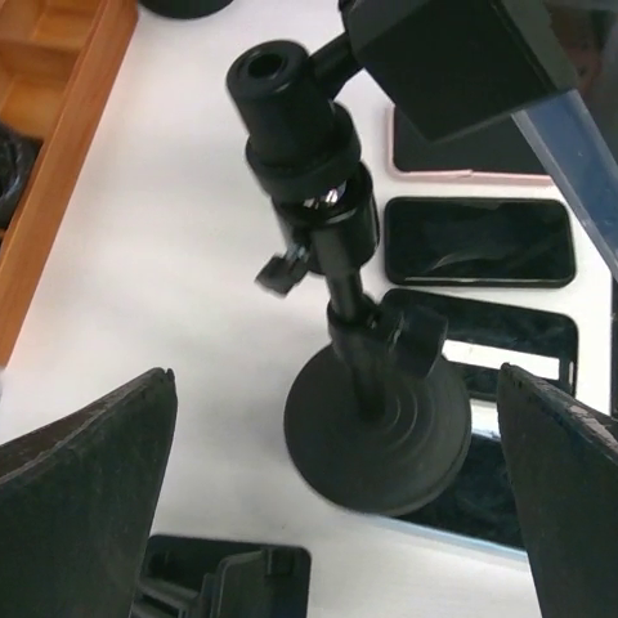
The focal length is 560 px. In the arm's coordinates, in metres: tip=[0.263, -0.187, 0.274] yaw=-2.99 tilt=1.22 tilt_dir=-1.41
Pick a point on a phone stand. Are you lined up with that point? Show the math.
Phone stand: pixel (376, 411)
Spot straight below the gripper: (348, 444)
Error right in the image ≈ 0.016 m
Error up in the image ≈ 0.019 m
Image right, in the arm's axes = (cos(yaw), sin(yaw)) = (cos(-2.99), sin(-2.99)) = (-0.989, -0.151)
Image up, in the arm's axes = (-sin(yaw), cos(yaw)) = (0.151, -0.989)
Move = error right · image right + error up · image up = 0.016 · (-0.989, -0.151) + 0.019 · (0.151, -0.989) = (-0.013, -0.021) m
Target = tip + move = (0.263, -0.187) + (-0.013, -0.021) = (0.250, -0.208) m
Length of the move = √((-0.013)² + (-0.021)²) = 0.025 m
Lined up (within 0.02 m)? 0.025 ≥ 0.02, so no
